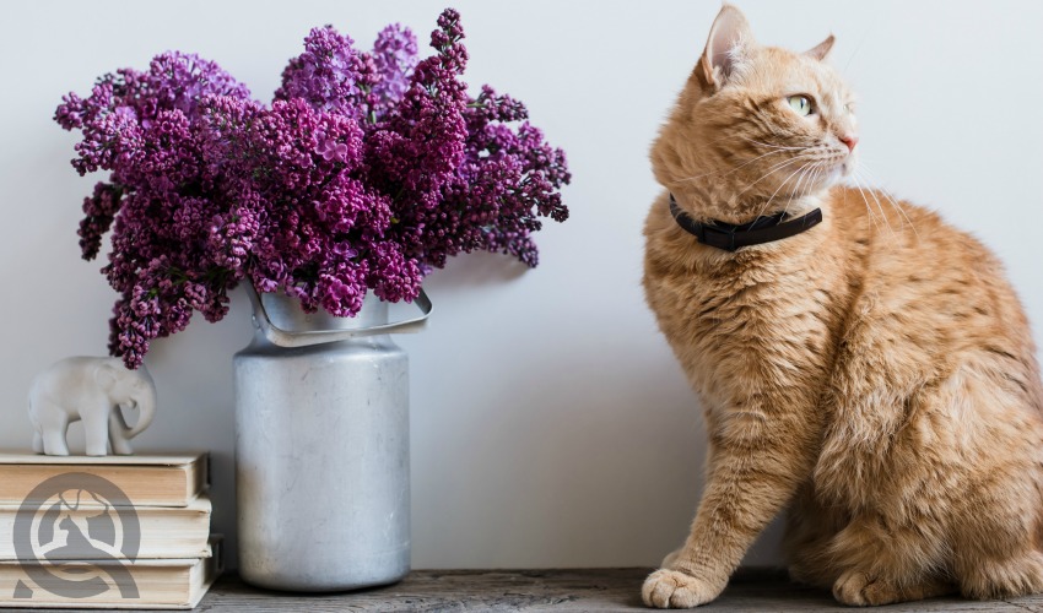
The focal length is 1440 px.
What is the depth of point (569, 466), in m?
1.157
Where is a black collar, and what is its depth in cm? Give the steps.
Position in the image: (745, 229)
Edge pixels: (677, 224), (817, 224)
Span in pixels = 817 - 677 = 140 px
True span ≈ 9.8 cm
Depth = focal length * true span / span in pixels = 1440 * 9.8 / 140 = 100.8 cm
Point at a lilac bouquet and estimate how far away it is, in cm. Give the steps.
Position in the image: (302, 179)
Edge pixels: (85, 205), (560, 150)
Span in pixels = sqrt((560 - 85)^2 + (205 - 150)^2) = 478 px
True span ≈ 33.4 cm
Depth = focal length * true span / span in pixels = 1440 * 33.4 / 478 = 100.6 cm
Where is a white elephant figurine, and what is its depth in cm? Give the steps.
Position in the image: (90, 405)
Edge pixels: (30, 413), (155, 394)
Span in pixels = sqrt((155 - 30)^2 + (413 - 394)^2) = 126 px
True span ≈ 9.1 cm
Depth = focal length * true span / span in pixels = 1440 * 9.1 / 126 = 104.0 cm
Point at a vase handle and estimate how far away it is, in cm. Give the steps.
Position in the image: (334, 336)
Edge pixels: (258, 326), (425, 324)
Span in pixels = sqrt((425 - 258)^2 + (326 - 324)^2) = 167 px
True span ≈ 11.8 cm
Depth = focal length * true span / span in pixels = 1440 * 11.8 / 167 = 101.7 cm
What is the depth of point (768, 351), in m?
0.997
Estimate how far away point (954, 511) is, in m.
0.984
